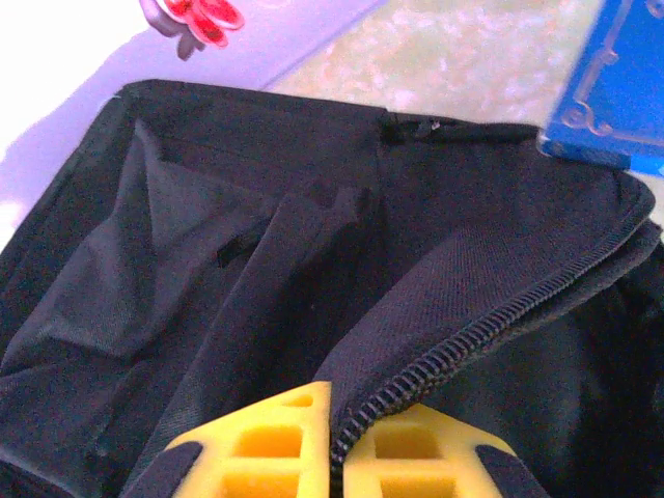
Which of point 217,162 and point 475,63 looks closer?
point 217,162

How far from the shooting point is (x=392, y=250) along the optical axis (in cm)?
25.1

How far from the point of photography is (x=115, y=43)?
34.3cm

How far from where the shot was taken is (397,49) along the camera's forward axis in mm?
404

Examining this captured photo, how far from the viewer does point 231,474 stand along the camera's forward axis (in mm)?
58

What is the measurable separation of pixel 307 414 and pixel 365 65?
398 mm

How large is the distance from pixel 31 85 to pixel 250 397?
1.029ft

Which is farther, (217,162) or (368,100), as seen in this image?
(368,100)

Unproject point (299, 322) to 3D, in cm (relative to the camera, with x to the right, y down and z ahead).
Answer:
(-1.9, 4.4, 24.3)

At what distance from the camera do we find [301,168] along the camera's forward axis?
0.29 m

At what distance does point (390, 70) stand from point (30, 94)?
0.32 metres

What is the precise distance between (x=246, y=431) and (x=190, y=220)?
24.2cm

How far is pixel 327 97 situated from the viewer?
1.322 ft

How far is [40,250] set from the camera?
0.32 metres

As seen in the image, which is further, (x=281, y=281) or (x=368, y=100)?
(x=368, y=100)

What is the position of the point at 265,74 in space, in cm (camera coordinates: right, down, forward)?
(-7.3, -19.0, 44.1)

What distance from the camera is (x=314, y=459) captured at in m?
0.06

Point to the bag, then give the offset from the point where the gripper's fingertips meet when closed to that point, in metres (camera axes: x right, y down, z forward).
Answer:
(209,270), offset (-0.084, -0.015, 0.180)
